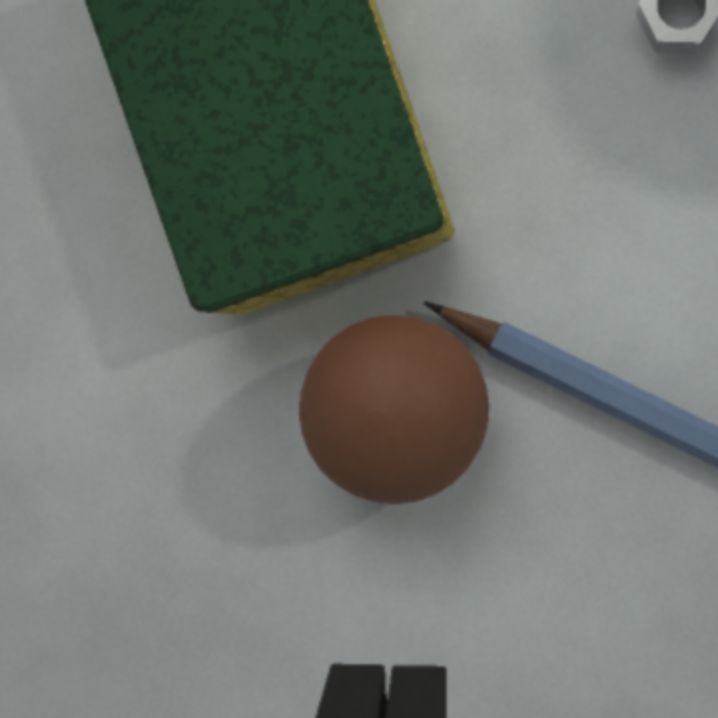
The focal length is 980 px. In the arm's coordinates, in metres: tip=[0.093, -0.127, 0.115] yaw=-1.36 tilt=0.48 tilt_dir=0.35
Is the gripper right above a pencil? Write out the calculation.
Pencil: pixel (717, 445)
Spot straight below the gripper: (469, 535)
Offset right in the image ≈ 0.055 m
Offset up in the image ≈ 0.023 m
Image right, in the arm's axes = (cos(yaw), sin(yaw)) = (cos(-1.36), sin(-1.36)) = (0.209, -0.978)
Image up, in the arm's axes = (-sin(yaw), cos(yaw)) = (0.978, 0.209)
Move = offset right × image right + offset up × image up = 0.055 × (0.209, -0.978) + 0.023 × (0.978, 0.209) = (0.034, -0.049) m
Target = tip + move = (0.093, -0.127) + (0.034, -0.049) = (0.127, -0.176) m
Distance to move = √(0.034² + (-0.049)²) = 0.060 m
Lined up (within 0.02 m)? 0.060 ≥ 0.02, so no
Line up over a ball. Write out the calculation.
Ball: pixel (393, 409)
Spot straight below the gripper: (469, 535)
Offset right in the image ≈ -0.012 m
Offset up in the image ≈ 0.031 m
Image right, in the arm's axes = (cos(yaw), sin(yaw)) = (cos(-1.36), sin(-1.36)) = (0.209, -0.978)
Image up, in the arm's axes = (-sin(yaw), cos(yaw)) = (0.978, 0.209)
Move = offset right × image right + offset up × image up = -0.012 × (0.209, -0.978) + 0.031 × (0.978, 0.209) = (0.028, 0.018) m
Target = tip + move = (0.093, -0.127) + (0.028, 0.018) = (0.121, -0.109) m
Distance to move = √(0.028² + 0.018²) = 0.033 m
Already lined up (within 0.02 m)? 0.033 ≥ 0.02, so no
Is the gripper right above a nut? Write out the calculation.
Nut: pixel (675, 36)
Spot straight below the gripper: (469, 535)
Offset right in the image ≈ 0.043 m
Offset up in the image ≈ 0.111 m
Image right, in the arm's axes = (cos(yaw), sin(yaw)) = (cos(-1.36), sin(-1.36)) = (0.209, -0.978)
Image up, in the arm's axes = (-sin(yaw), cos(yaw)) = (0.978, 0.209)
Move = offset right × image right + offset up × image up = 0.043 × (0.209, -0.978) + 0.111 × (0.978, 0.209) = (0.118, -0.019) m
Target = tip + move = (0.093, -0.127) + (0.118, -0.019) = (0.211, -0.146) m
Distance to move = √(0.118² + (-0.019)²) = 0.120 m
Lined up (within 0.02 m)? 0.120 ≥ 0.02, so no
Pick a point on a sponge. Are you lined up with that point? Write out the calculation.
Sponge: pixel (272, 142)
Spot straight below the gripper: (469, 535)
Offset right in the image ≈ -0.040 m
Offset up in the image ≈ 0.084 m
Image right, in the arm's axes = (cos(yaw), sin(yaw)) = (cos(-1.36), sin(-1.36)) = (0.209, -0.978)
Image up, in the arm's axes = (-sin(yaw), cos(yaw)) = (0.978, 0.209)
Move = offset right × image right + offset up × image up = -0.040 × (0.209, -0.978) + 0.084 × (0.978, 0.209) = (0.074, 0.057) m
Target = tip + move = (0.093, -0.127) + (0.074, 0.057) = (0.167, -0.070) m
Distance to move = √(0.074² + 0.057²) = 0.093 m
Lined up (within 0.02 m)? 0.093 ≥ 0.02, so no
